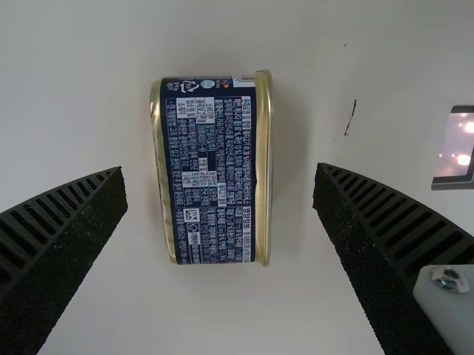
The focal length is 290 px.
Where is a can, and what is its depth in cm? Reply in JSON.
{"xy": [211, 121], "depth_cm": 12.1}
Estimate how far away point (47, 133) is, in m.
0.170
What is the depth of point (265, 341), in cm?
25.0
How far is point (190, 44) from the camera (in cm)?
16.1
